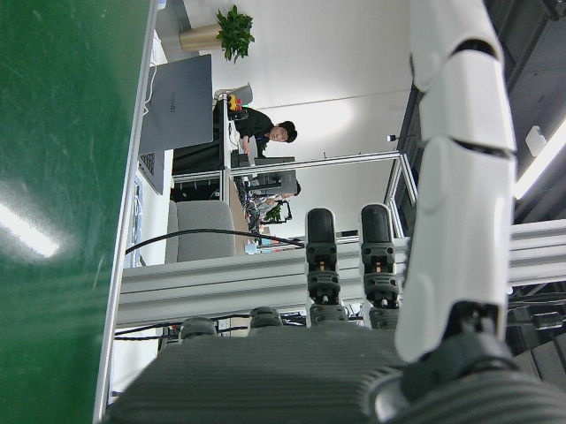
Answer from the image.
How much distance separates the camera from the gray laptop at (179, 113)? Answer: 110.5 centimeters
